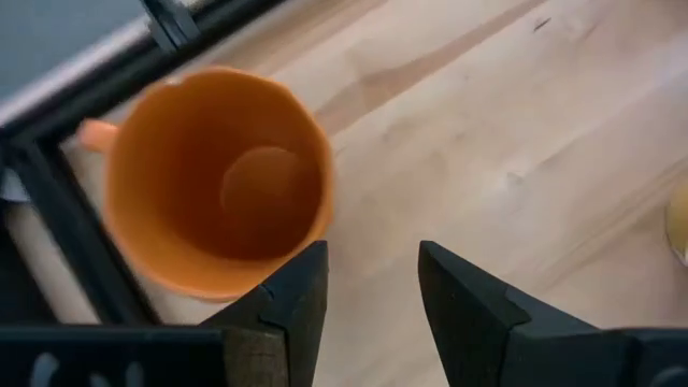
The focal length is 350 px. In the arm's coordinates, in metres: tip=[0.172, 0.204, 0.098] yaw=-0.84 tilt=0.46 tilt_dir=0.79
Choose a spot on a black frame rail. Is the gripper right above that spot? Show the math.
Black frame rail: at (65, 215)
Where the gripper would land: (368, 245)
Error right in the image ≈ -0.190 m
Error up in the image ≈ 0.020 m
Image right, in the arm's axes = (cos(yaw), sin(yaw)) = (cos(-0.84), sin(-0.84)) = (0.667, -0.745)
Image up, in the arm's axes = (-sin(yaw), cos(yaw)) = (0.745, 0.667)
Move = error right * image right + error up * image up = -0.190 * (0.667, -0.745) + 0.020 * (0.745, 0.667) = (-0.112, 0.155) m
New position = tip + move = (0.172, 0.204) + (-0.112, 0.155) = (0.060, 0.359) m
Distance to move = sqrt((-0.112)^2 + 0.155^2) = 0.191 m
Lined up (within 0.02 m)? 0.191 >= 0.02, so no
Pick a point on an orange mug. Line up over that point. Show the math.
Orange mug: at (215, 183)
Where the gripper would land: (368, 245)
Error right in the image ≈ -0.093 m
Error up in the image ≈ 0.039 m
Image right, in the arm's axes = (cos(yaw), sin(yaw)) = (cos(-0.84), sin(-0.84)) = (0.667, -0.745)
Image up, in the arm's axes = (-sin(yaw), cos(yaw)) = (0.745, 0.667)
Move = error right * image right + error up * image up = -0.093 * (0.667, -0.745) + 0.039 * (0.745, 0.667) = (-0.033, 0.095) m
New position = tip + move = (0.172, 0.204) + (-0.033, 0.095) = (0.139, 0.299) m
Distance to move = sqrt((-0.033)^2 + 0.095^2) = 0.101 m
Lined up already (within 0.02 m)? 0.101 >= 0.02, so no
